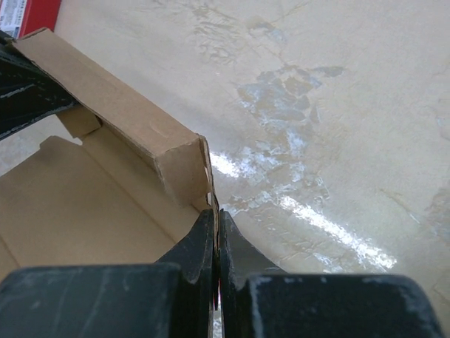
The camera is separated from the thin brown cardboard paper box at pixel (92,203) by 202 millimeters.
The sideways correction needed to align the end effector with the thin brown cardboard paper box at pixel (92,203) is 87 millimeters left.
